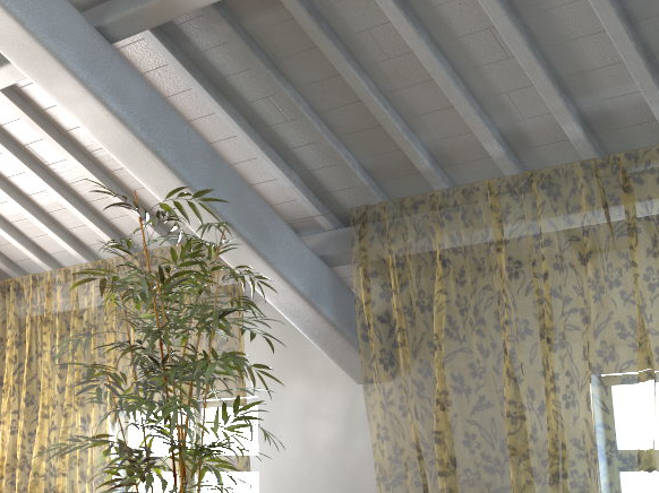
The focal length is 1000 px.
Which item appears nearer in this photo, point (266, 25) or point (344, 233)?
point (266, 25)

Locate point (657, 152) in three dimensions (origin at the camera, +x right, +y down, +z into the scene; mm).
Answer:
(3391, -987, 10623)

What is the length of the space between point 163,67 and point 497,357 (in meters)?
7.26

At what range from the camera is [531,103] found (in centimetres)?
495

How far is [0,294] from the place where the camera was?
16.6 m

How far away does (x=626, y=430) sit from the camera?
34.6 feet

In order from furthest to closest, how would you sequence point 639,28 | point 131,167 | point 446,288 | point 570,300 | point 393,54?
point 446,288 → point 570,300 → point 131,167 → point 393,54 → point 639,28

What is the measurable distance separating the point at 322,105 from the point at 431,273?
734 cm

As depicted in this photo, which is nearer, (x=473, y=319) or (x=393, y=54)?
(x=393, y=54)

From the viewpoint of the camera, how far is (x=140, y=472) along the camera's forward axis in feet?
14.8

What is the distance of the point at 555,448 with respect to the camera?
14.7 metres

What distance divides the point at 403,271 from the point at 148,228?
6.40m

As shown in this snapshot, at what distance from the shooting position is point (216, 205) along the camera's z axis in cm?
536

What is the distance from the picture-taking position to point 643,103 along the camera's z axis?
15.7 ft

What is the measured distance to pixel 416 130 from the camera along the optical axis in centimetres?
532

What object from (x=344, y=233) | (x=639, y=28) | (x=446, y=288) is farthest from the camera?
(x=446, y=288)

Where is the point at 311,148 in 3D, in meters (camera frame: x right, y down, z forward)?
(-0.10, -0.55, 5.66)

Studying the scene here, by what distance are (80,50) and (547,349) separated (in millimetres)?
12213

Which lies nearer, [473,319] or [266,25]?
[266,25]

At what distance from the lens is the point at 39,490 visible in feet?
76.4

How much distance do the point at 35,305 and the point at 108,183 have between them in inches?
431

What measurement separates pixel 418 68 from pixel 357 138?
2.25 feet

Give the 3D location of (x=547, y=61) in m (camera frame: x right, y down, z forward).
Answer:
(1.01, -0.86, 4.70)
